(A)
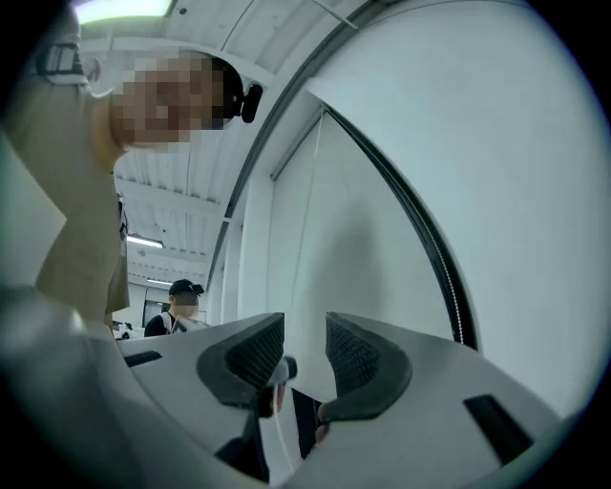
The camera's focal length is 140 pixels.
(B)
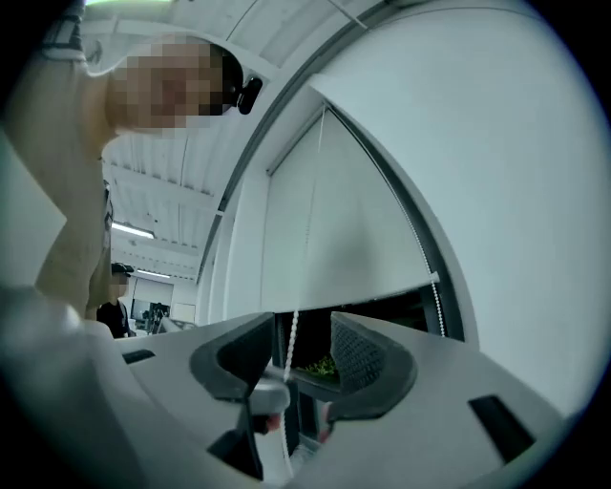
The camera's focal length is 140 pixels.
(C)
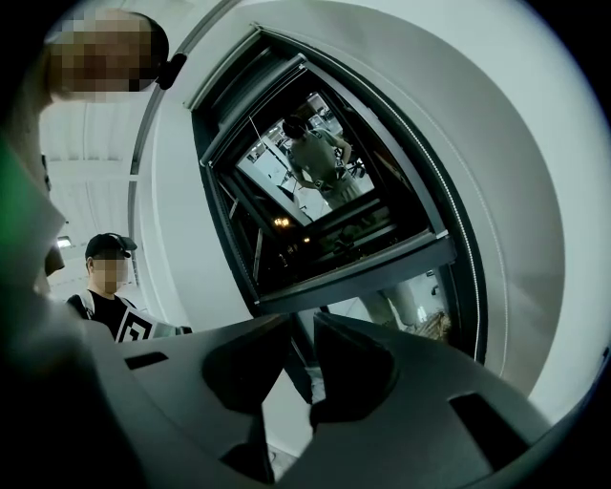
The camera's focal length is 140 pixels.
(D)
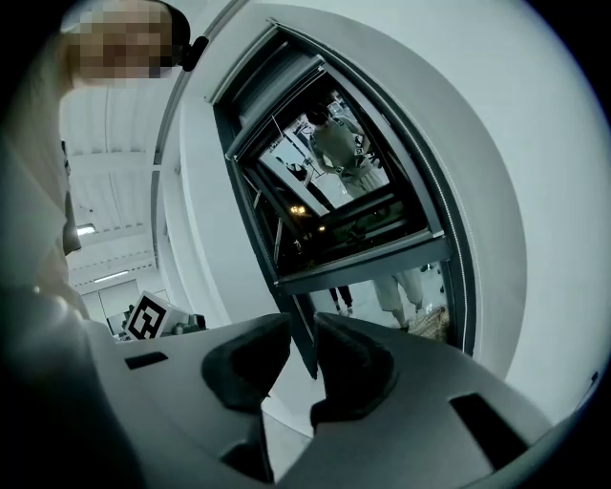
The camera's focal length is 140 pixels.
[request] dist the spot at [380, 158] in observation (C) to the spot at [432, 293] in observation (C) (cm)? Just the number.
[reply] 195.7
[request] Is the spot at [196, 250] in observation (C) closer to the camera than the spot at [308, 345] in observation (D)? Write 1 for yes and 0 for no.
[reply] 1
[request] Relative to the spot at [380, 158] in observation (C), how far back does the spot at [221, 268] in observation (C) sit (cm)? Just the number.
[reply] 8.4
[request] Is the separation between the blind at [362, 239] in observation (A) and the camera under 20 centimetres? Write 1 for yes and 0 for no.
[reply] 0
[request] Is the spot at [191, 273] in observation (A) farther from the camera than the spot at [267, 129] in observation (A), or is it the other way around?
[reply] spot at [191, 273] in observation (A)
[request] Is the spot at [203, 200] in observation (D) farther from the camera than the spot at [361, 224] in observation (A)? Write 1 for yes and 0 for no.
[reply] 1
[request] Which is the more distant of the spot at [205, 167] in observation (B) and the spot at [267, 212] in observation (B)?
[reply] spot at [205, 167] in observation (B)
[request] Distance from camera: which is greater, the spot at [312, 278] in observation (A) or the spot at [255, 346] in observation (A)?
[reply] spot at [312, 278] in observation (A)
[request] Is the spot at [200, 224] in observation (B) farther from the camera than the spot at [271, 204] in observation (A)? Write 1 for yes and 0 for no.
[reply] 1
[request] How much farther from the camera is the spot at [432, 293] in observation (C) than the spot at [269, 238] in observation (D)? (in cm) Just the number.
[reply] 65.8
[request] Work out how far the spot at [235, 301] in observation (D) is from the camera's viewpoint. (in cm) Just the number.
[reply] 54.2
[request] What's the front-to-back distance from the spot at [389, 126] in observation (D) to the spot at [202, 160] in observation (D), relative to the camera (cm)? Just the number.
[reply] 29.6
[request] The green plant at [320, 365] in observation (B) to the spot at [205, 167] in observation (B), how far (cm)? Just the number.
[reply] 217.0
